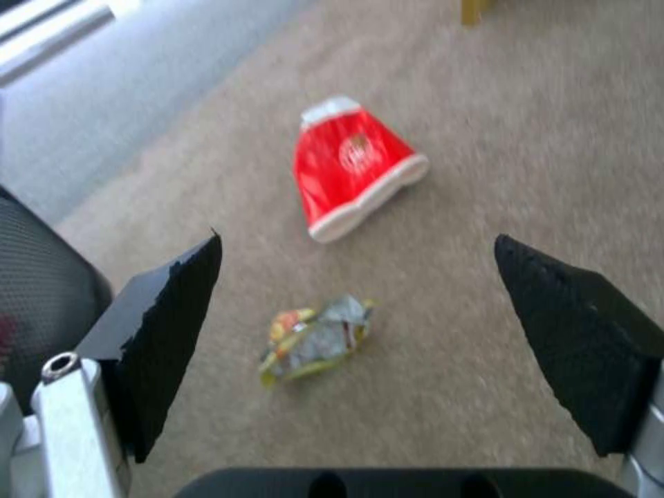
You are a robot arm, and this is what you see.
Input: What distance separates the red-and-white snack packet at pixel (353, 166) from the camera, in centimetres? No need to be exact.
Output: 37 centimetres
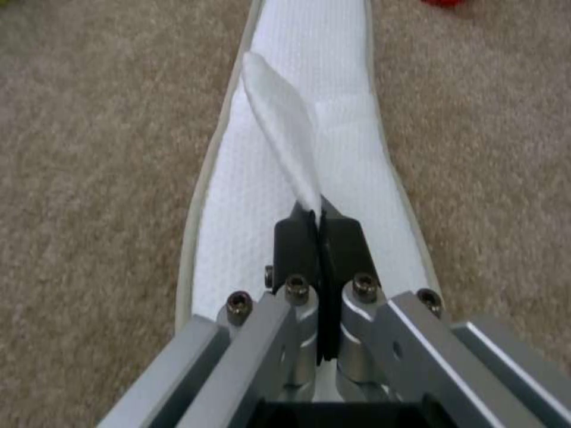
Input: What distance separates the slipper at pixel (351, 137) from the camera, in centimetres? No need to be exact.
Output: 18 centimetres
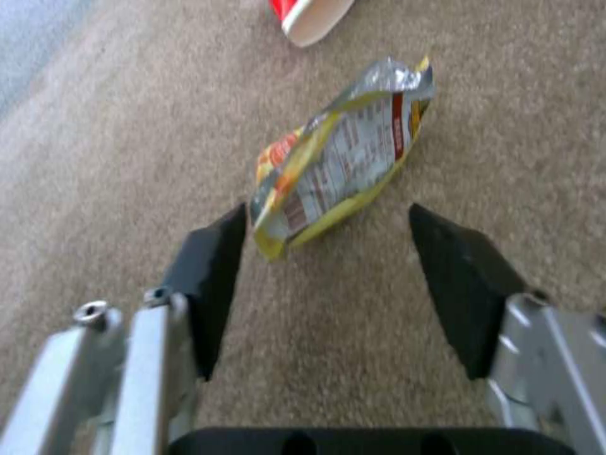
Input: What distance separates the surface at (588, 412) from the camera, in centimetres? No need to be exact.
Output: 6 centimetres
